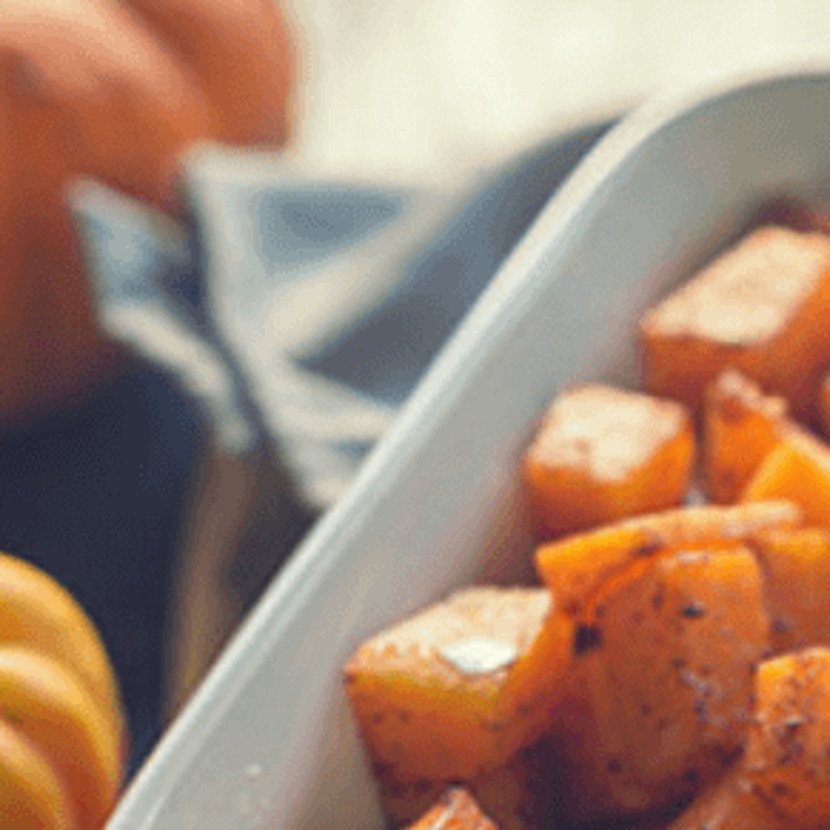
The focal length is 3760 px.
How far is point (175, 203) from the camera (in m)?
0.62
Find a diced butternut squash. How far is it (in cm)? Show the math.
Location: (663, 683)
Endpoints: (594, 817), (731, 549)
Apparent size = √((731 − 594)² + (817 − 549)²) = 301 px
Actual size ≈ 3.6 cm
Distance = focal length × actual size ÷ apparent size = 3760 × 3.6 ÷ 301 = 45.0 cm
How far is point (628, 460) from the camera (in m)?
0.48
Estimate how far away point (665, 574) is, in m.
0.45
